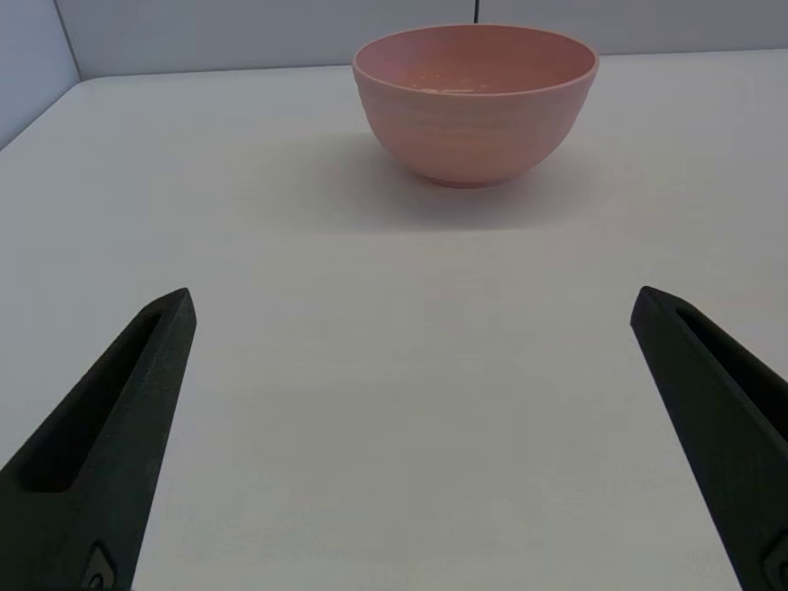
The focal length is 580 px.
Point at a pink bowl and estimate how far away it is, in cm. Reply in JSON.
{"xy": [495, 123], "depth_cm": 31.6}
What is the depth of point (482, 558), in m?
0.190
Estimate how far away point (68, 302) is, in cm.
30.2
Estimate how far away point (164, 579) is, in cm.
18.9
